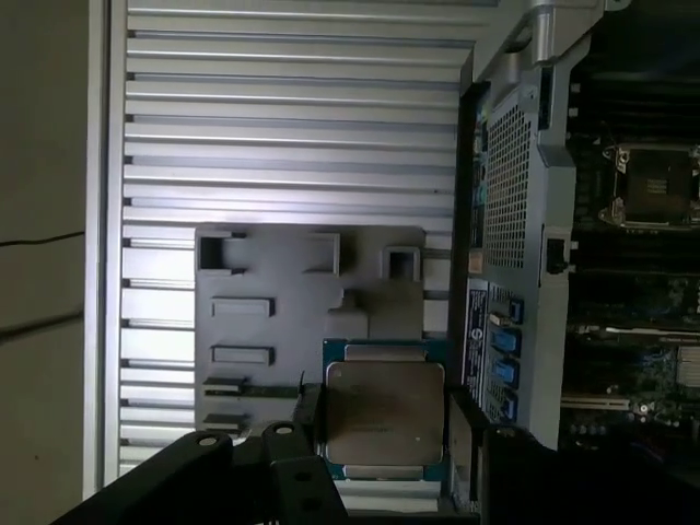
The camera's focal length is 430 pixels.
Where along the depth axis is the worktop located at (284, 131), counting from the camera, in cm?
about 41.2 centimeters
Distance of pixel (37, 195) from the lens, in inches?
about 48.7 inches
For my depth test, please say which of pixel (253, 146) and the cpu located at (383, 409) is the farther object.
pixel (253, 146)
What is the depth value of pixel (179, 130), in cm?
about 41.3 centimeters
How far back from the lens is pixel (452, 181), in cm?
about 41.0 centimeters
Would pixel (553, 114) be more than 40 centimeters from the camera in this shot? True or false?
false
